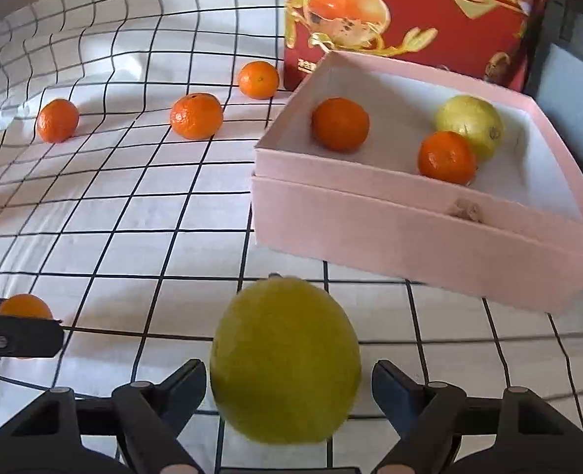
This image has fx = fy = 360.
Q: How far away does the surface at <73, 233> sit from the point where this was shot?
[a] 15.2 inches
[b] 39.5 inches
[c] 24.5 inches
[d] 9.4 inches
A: d
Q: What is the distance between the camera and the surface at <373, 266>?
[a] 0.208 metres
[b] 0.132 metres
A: a
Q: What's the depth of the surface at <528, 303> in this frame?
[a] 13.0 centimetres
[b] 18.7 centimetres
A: b
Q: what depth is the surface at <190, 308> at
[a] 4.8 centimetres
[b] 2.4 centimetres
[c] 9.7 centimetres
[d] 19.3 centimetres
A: d
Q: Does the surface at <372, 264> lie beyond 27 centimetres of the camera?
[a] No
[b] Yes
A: a
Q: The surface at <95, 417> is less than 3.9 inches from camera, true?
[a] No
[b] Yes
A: b
